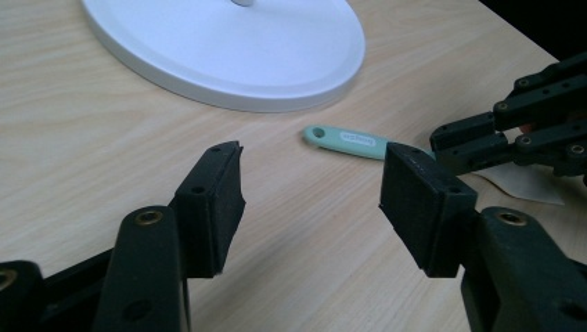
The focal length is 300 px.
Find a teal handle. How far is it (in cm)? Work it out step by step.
Location: (346, 141)
Endpoints: (342, 151), (346, 130)
Apparent size = sqrt((346 - 342)^2 + (151 - 130)^2) = 21 px
Physical size: about 1.4 cm
Depth = focal length * physical size / apparent size = 300 * 1.4 / 21 = 20.0 cm
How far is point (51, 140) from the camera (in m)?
0.136
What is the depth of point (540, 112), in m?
0.185
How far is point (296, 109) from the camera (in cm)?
19.3
